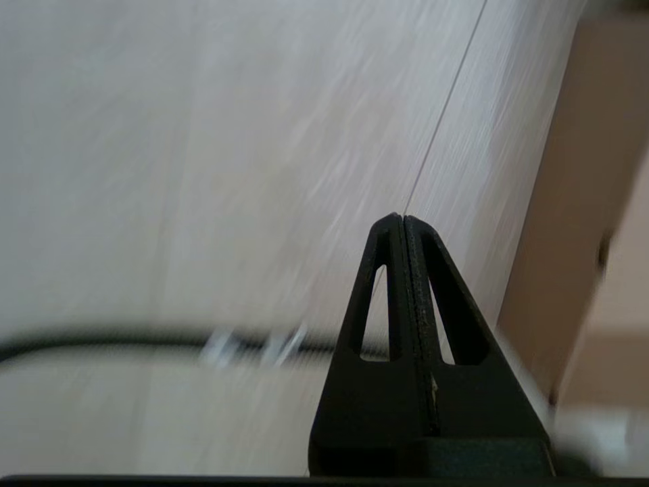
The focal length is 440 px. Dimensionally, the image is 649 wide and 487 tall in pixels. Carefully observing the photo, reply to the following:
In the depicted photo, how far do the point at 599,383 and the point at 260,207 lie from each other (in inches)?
13.52

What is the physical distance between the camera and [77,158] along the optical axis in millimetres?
387

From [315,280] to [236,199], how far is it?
111 millimetres

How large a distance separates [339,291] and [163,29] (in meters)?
0.27

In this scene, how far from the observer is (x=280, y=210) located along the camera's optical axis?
412 mm

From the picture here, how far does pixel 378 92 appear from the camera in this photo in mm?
373

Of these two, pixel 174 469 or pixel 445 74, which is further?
pixel 174 469

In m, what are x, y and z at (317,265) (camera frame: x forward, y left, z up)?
(0.436, 0.006, -0.022)

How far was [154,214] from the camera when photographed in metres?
0.41

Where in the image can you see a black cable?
(134, 341)

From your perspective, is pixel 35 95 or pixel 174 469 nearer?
pixel 35 95

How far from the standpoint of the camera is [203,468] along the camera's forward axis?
51.4 centimetres

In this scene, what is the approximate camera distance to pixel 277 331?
0.46 meters

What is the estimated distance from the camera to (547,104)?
38.2 cm

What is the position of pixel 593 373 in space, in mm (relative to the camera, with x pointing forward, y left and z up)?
(376, -246, -119)

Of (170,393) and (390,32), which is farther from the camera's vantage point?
(170,393)

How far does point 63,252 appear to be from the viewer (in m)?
0.42

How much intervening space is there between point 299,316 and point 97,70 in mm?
279
